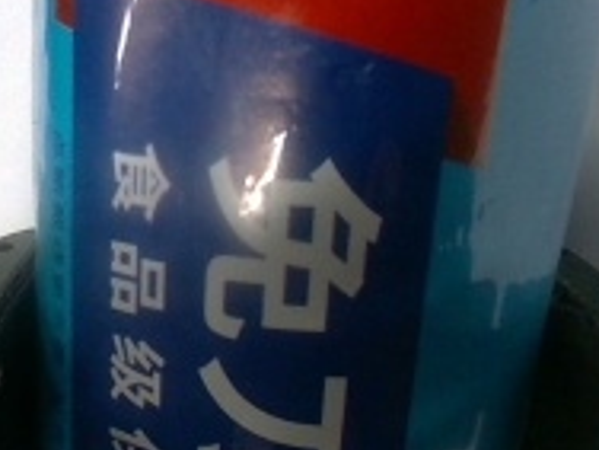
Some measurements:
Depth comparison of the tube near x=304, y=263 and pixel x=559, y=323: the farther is pixel x=559, y=323.
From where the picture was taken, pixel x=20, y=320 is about 0.071 m away.
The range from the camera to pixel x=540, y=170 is 0.058 m.
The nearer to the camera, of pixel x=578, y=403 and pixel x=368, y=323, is pixel x=368, y=323.
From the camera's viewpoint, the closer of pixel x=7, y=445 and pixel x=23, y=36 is pixel x=7, y=445.
